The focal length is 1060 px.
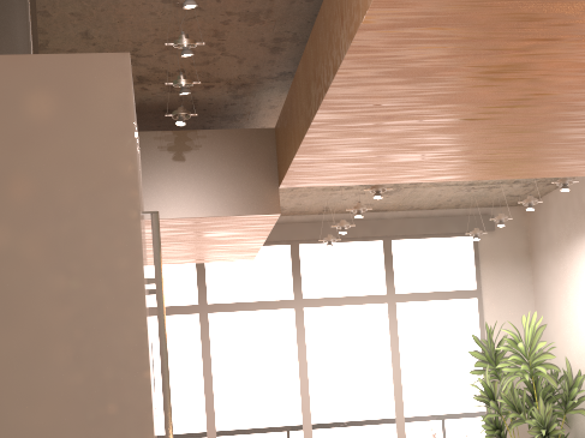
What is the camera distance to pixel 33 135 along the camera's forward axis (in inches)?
105

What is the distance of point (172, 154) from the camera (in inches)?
276

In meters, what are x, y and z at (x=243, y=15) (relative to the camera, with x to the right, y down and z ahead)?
(-0.25, -1.04, 5.68)

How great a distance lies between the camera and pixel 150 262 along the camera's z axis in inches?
347

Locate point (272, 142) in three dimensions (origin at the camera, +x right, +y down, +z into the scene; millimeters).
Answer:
(-131, -496, 7103)

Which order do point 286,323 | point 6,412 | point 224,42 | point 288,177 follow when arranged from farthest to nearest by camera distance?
point 286,323 → point 288,177 → point 224,42 → point 6,412

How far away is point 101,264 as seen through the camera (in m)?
2.64

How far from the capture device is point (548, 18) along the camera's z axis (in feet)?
13.8

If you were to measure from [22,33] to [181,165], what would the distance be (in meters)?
2.51

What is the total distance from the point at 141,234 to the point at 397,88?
2.57 meters

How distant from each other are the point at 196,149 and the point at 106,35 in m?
1.33

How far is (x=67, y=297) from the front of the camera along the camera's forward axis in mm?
2614

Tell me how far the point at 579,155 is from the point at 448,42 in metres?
2.54

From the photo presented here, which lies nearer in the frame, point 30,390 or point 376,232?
point 30,390

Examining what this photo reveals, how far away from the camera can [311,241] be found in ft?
37.8

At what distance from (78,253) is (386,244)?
9107 millimetres

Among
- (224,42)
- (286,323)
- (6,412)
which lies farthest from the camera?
(286,323)

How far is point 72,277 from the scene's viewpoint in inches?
103

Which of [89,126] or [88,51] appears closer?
[89,126]

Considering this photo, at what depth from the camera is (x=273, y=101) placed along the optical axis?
726cm

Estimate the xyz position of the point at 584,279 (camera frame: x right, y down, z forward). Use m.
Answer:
(2.86, 0.58, 10.31)

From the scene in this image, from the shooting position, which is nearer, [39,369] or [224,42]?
[39,369]

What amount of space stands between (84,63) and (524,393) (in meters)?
8.07
